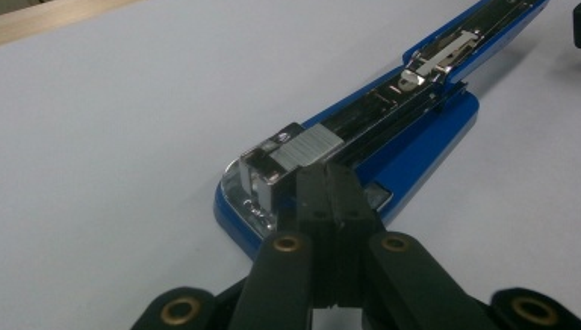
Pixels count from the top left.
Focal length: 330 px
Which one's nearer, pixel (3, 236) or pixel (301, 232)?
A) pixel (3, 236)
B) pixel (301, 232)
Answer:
B
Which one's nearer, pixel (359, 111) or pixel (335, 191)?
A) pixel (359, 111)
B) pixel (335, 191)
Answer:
B
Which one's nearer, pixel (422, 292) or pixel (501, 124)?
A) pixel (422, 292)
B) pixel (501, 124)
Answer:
A
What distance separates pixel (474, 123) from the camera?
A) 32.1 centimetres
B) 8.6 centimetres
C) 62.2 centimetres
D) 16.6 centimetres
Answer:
D
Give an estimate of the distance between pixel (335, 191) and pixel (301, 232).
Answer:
1.5 centimetres.
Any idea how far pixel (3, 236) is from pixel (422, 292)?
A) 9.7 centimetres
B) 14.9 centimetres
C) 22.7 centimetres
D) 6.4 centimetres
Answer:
B
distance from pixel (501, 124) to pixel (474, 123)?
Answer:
1.4 centimetres.
